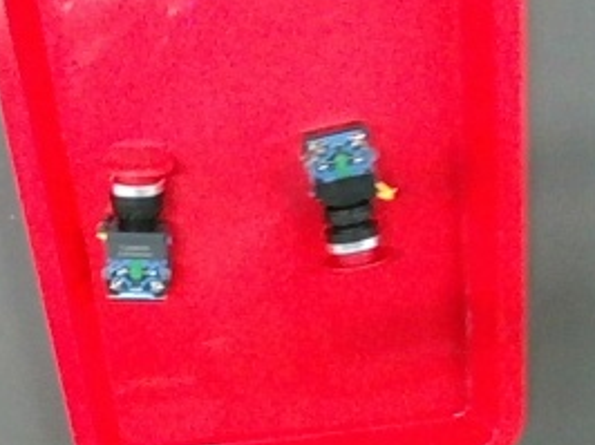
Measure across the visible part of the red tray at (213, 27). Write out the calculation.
Actual size: about 26.6 cm
Opposite edges: (28, 228), (524, 156)
Size in pixels = sqrt((524 - 28)^2 + (228 - 156)^2) = 501 px
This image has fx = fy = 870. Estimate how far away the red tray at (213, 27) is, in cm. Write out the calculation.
Distance from the camera = focal length * actual size / size in pixels = 870 * 26.6 / 501 = 46.2 cm
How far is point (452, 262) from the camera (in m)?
0.501
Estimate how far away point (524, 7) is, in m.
0.449
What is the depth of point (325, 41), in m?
0.456
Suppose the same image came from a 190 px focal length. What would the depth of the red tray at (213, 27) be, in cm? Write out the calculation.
Distance from the camera = focal length * actual size / size in pixels = 190 * 26.6 / 501 = 10.1 cm
